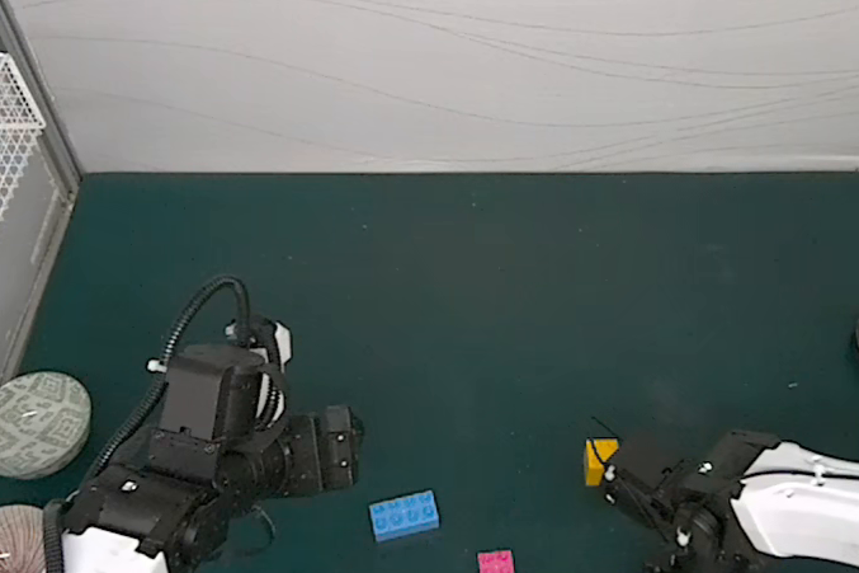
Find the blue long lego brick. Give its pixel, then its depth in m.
(395, 519), 0.916 m
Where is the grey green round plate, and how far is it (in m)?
(26, 426), 0.977 m
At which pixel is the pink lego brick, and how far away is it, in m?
(498, 567), 0.881 m
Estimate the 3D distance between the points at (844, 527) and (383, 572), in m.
0.48
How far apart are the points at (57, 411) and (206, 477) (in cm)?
45.3
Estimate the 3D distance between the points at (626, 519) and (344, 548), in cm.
30.8
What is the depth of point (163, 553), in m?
0.55
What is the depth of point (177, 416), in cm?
62.5
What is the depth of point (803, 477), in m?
0.60
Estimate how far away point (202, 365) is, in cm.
62.5
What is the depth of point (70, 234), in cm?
118.2
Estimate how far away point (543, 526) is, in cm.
92.2
